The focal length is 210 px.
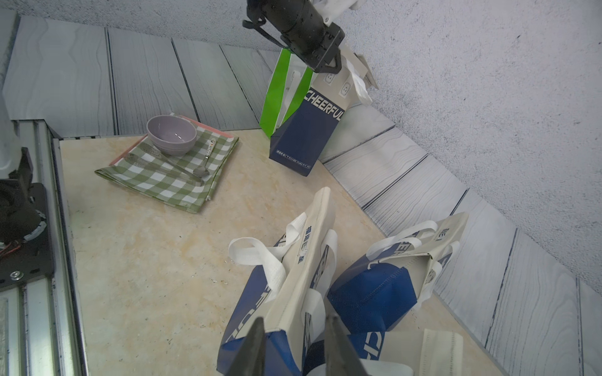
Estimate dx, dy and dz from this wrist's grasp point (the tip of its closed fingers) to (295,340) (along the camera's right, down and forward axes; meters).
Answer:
(-0.002, 0.057, 0.079)

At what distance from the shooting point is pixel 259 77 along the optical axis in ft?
2.40

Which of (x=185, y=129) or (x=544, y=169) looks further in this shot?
(x=185, y=129)

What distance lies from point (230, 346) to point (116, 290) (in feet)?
0.91

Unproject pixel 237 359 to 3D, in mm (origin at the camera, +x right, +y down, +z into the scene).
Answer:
(-19, 48, 68)

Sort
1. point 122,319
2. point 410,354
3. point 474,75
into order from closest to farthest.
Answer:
1. point 410,354
2. point 122,319
3. point 474,75

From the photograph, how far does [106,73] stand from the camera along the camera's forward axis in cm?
51.0

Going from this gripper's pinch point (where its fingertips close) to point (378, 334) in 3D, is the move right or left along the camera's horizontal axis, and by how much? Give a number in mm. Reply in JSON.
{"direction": "right", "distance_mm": 107}

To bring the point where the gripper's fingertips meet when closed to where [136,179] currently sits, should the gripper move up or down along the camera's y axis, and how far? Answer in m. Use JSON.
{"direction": "up", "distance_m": 0.095}

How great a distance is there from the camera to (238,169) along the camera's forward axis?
0.61 meters

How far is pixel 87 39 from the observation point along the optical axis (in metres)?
0.46

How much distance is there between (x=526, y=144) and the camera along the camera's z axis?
1.389 ft

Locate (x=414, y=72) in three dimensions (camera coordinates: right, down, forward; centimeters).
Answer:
(29.8, -30.1, 53.4)

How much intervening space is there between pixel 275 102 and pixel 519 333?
85.2 centimetres

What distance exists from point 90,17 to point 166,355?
0.65 m

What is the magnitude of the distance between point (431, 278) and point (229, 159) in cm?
55.9

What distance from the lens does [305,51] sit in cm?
35.2

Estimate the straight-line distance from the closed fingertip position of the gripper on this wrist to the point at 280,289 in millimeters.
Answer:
122

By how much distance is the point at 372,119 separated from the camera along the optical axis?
2.104ft

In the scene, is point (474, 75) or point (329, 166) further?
point (329, 166)

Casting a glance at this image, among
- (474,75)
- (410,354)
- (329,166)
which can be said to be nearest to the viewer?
(410,354)

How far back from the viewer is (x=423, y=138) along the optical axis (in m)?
0.56

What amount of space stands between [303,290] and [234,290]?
27.0cm

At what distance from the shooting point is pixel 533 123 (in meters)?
0.41

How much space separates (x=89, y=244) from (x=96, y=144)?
0.870ft

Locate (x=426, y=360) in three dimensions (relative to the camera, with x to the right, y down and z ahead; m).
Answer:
(0.126, 0.145, 0.204)

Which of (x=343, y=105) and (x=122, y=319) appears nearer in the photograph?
(x=122, y=319)
